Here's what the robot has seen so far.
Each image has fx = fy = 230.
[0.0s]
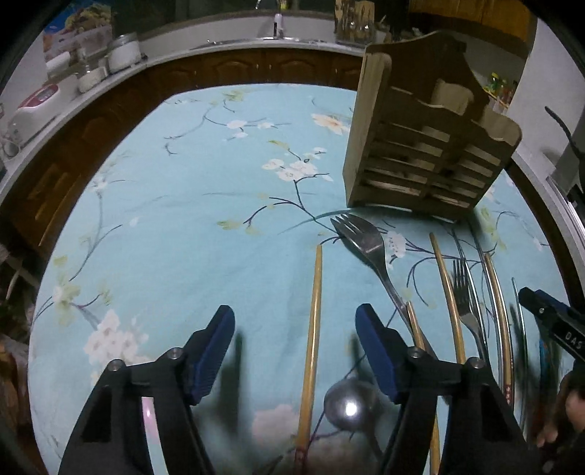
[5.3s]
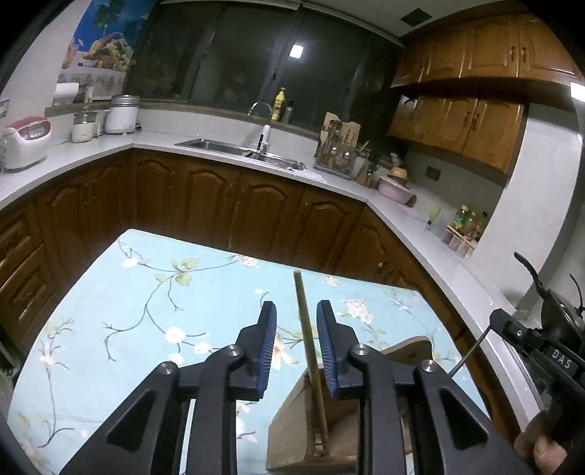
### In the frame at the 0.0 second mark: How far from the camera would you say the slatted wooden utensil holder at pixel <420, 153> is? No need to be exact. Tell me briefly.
I'd estimate 13 centimeters.

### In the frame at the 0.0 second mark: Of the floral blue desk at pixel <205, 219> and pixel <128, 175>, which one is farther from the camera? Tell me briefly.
Pixel <128, 175> is more distant.

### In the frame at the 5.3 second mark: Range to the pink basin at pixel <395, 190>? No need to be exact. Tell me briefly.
The depth is 153 centimeters.

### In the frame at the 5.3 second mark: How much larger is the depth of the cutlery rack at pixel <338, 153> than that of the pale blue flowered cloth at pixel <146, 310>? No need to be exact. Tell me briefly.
Just about 129 centimeters.

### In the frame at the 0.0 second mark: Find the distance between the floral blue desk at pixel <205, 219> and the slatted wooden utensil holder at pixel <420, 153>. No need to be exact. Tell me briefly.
Estimated: 16 centimeters.

